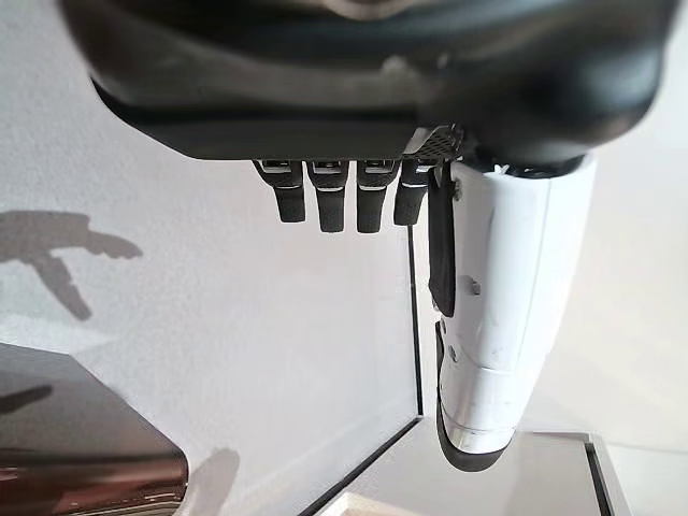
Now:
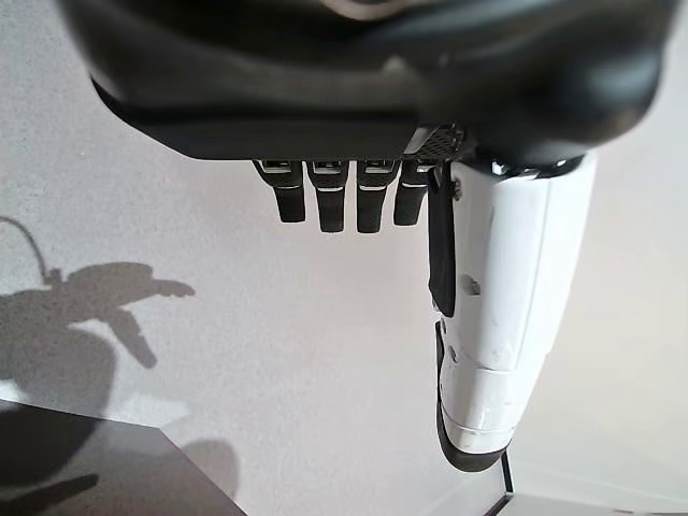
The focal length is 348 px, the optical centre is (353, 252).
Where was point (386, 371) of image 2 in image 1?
[316, 309]
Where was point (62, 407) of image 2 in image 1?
out of view
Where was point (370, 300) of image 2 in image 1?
[305, 241]
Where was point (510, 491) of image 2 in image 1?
[420, 414]
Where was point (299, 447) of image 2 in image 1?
[224, 376]
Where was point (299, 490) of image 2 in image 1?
[223, 413]
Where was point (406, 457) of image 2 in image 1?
[330, 385]
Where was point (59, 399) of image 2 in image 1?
out of view
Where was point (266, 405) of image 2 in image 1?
[190, 337]
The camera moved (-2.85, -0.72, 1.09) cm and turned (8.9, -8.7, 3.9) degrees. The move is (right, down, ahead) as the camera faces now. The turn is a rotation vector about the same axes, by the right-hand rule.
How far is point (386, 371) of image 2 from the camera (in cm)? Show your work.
Same point in image 1: (316, 309)
Lens distortion: small
Corrected for the turn = (316, 309) rotated by (-8.9, 8.7, -3.9) degrees = (375, 367)
Disparity in x = 375 - 386 = -11 px
Pixels from centre = 375 - 353 = 22 px
Depth = (focal length · move right - pixels from centre · move ahead) / disparity = (348 · (-2.85) - 22 · 1.09) / (-11) = (-991.8 - 23.98) / (-11) = -1015.78 / (-11) = 92.3 cm
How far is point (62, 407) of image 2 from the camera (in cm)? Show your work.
Same point in image 1: out of view, so can't triangulate
Depth ≈ 44.1 cm
